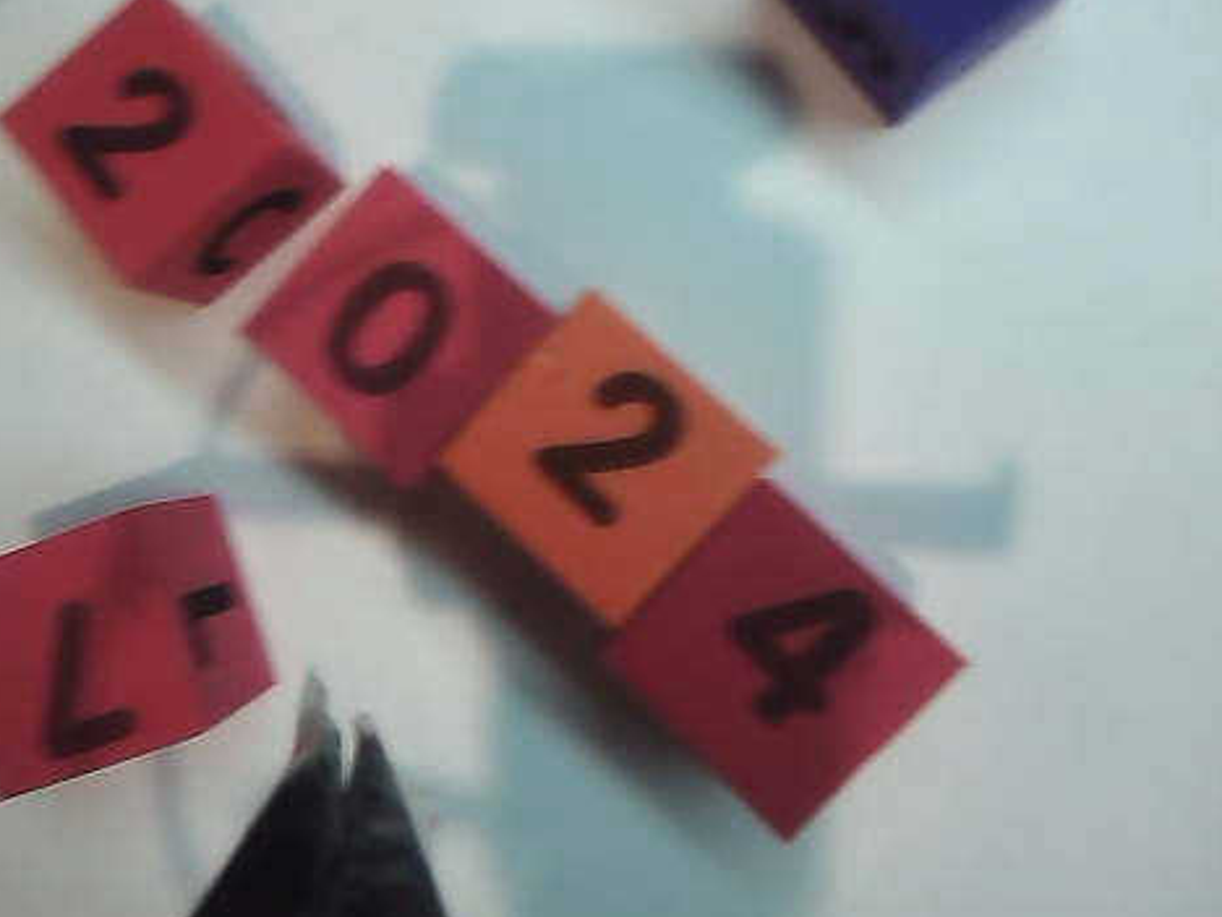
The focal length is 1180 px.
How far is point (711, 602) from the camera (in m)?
0.238
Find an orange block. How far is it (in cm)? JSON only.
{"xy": [604, 455], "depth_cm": 24.4}
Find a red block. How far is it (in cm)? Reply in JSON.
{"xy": [181, 168], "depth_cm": 26.4}
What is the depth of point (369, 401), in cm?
25.3
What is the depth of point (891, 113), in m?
0.283
